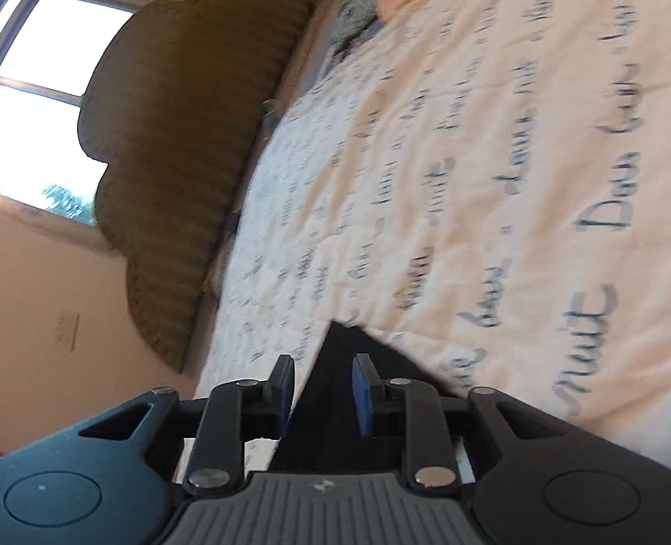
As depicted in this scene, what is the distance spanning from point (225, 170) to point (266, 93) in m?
0.38

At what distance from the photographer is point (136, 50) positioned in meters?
1.25

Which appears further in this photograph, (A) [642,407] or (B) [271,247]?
(B) [271,247]

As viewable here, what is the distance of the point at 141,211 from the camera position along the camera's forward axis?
134.2 centimetres

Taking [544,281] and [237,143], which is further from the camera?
[237,143]

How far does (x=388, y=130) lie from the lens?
1.010 ft

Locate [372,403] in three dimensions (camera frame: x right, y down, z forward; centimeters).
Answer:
(1.0, 3.4, 9.5)

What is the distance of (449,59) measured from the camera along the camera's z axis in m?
0.25

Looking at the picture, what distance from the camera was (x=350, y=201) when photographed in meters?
0.33

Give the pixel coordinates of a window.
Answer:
(35,100)

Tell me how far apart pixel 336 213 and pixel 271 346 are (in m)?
0.16

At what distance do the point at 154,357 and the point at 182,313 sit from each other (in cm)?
24.5

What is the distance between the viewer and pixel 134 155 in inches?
51.34

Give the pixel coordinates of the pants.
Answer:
(328,393)

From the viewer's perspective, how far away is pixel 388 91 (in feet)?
1.08

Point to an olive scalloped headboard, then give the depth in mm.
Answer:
(184,136), 1370 mm

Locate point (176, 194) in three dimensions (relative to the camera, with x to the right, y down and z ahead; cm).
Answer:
(-61.7, -30.4, 138.4)

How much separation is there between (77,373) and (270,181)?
4.343ft

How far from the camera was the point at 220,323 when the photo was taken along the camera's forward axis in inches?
29.52

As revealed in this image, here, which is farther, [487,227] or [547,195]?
[487,227]
